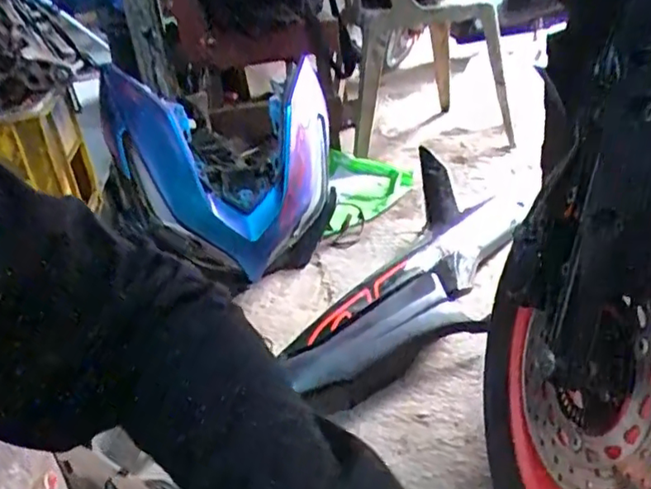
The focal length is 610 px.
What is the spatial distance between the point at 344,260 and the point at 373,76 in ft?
1.839

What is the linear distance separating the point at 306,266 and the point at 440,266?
0.277 m

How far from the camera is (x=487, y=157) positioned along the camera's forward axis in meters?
1.527

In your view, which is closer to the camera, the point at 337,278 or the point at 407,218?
the point at 337,278

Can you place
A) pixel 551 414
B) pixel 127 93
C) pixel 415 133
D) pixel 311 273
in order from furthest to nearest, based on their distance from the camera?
pixel 415 133
pixel 311 273
pixel 127 93
pixel 551 414

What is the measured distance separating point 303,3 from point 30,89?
76.5 cm

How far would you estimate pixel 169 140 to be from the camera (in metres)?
1.086

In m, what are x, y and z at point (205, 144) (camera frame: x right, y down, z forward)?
(-0.275, -0.227, 1.402)

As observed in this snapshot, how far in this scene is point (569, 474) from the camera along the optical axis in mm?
532

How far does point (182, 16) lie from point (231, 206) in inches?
29.52

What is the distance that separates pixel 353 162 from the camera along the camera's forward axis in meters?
1.525

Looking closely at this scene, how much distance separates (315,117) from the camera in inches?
48.84

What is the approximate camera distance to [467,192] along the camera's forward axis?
1.727 meters

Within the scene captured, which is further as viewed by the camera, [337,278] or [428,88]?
[428,88]

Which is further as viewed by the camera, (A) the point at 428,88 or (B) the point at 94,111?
(A) the point at 428,88

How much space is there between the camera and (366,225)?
1.387 metres

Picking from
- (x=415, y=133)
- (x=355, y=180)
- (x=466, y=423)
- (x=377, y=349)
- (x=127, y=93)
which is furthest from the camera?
(x=415, y=133)

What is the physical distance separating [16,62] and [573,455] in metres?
1.007

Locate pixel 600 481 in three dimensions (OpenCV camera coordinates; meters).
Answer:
(0.227, 0.196, 0.507)

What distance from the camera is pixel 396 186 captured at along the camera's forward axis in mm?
1449

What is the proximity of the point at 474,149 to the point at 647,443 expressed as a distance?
1273 millimetres

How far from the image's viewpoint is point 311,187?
3.921 feet

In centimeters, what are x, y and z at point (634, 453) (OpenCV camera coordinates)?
(23.8, 16.2, 47.4)
